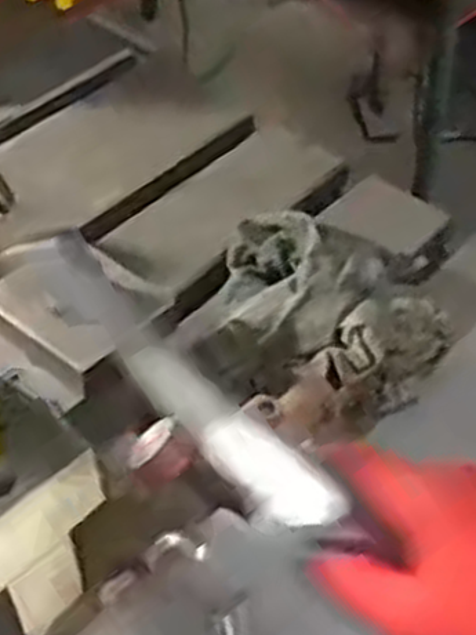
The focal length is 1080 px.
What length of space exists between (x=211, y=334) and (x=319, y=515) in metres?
0.36

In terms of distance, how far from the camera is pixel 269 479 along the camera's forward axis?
41.6 cm

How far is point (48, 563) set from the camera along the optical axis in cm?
55.8

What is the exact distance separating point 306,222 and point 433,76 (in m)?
1.19

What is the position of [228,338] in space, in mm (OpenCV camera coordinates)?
(-6, 15, 751)

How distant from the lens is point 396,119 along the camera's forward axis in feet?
7.81

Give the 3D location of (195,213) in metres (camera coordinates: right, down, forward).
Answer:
(-0.034, -0.087, 0.904)

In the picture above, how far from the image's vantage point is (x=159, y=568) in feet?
1.82

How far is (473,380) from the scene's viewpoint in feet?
2.61

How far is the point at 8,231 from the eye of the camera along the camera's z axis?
83.2 cm

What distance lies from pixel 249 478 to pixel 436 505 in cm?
7.5

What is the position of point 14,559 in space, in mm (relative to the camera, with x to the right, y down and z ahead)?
(-108, 118, 541)

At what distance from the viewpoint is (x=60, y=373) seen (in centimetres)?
68.4

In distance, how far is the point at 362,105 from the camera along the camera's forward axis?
2.46 meters

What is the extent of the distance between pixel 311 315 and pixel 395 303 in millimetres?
62

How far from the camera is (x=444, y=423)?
32.25 inches

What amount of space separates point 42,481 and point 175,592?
0.284ft
